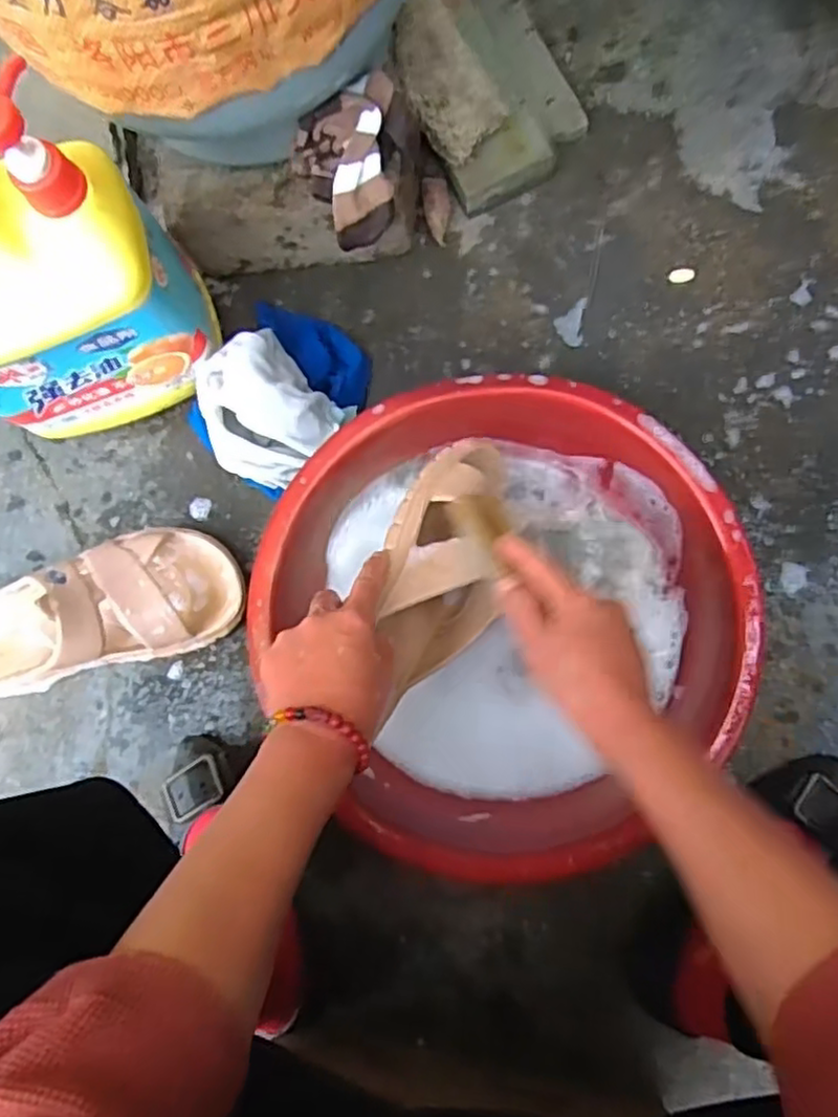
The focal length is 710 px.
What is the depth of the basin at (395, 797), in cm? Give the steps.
Edge pixels: (248, 629), (762, 629)
True size ~ 42.3 cm
Apparent size = 762 - 248 = 514 px
Distance from the camera = focal length * true size / apparent size = 710 * 42.3 / 514 = 58.4 cm
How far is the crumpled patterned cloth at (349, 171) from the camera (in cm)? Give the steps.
Edge pixels: (354, 82), (352, 252)
True size ~ 13.3 cm
Apparent size = sqrt((354 - 352)**2 + (252 - 82)**2) = 170 px
Distance from the camera = focal length * true size / apparent size = 710 * 13.3 / 170 = 55.5 cm
